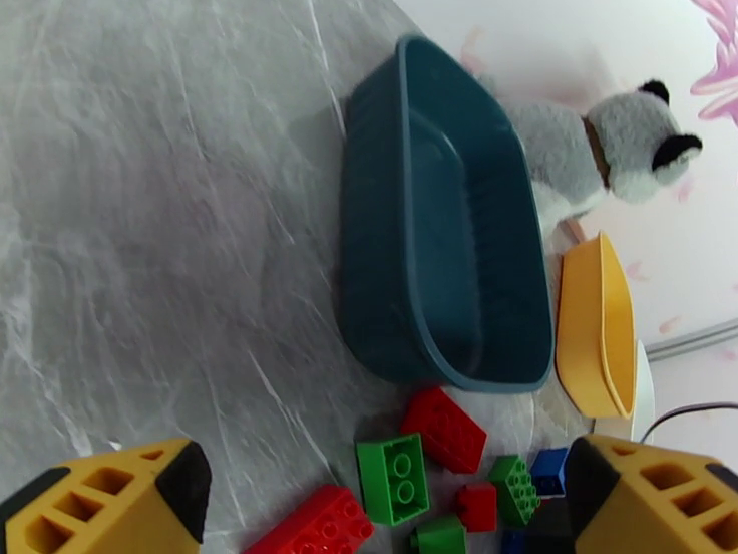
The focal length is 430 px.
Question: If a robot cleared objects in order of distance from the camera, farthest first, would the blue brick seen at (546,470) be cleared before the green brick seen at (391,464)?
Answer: Yes.

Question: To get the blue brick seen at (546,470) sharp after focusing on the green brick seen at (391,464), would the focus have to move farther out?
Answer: Yes.

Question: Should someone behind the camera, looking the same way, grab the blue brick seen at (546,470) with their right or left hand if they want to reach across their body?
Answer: Left.

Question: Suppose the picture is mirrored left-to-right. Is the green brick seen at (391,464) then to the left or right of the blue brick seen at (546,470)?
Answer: Right.

